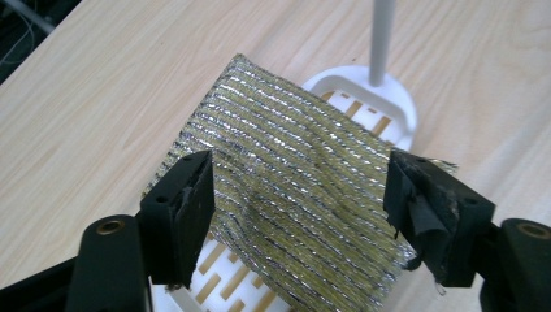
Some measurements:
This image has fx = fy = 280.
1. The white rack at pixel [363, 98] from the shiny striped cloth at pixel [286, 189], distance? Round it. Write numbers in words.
Seven centimetres.
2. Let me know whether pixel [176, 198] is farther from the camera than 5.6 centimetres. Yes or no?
Yes.
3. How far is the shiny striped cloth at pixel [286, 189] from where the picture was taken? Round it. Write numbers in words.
Thirteen centimetres.
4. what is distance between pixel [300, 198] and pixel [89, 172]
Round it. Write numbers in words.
Seventeen centimetres.
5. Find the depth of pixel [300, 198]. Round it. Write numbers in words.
Thirteen centimetres.
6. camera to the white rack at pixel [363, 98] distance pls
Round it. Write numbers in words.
Fifteen centimetres.
